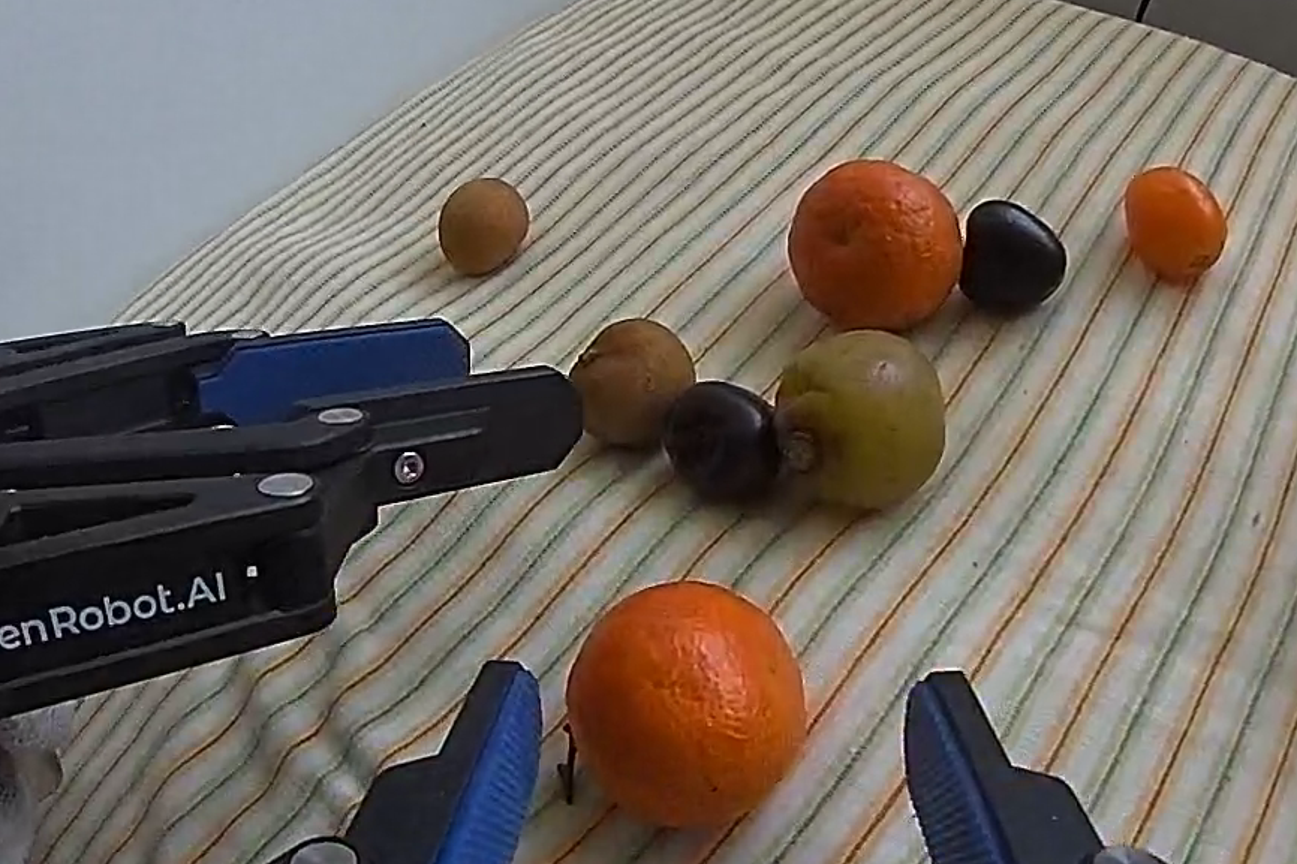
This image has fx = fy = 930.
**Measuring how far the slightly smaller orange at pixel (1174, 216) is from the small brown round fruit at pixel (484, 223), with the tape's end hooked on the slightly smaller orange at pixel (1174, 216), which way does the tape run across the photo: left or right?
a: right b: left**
b

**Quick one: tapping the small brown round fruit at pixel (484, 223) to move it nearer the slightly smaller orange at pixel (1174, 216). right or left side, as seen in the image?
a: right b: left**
b

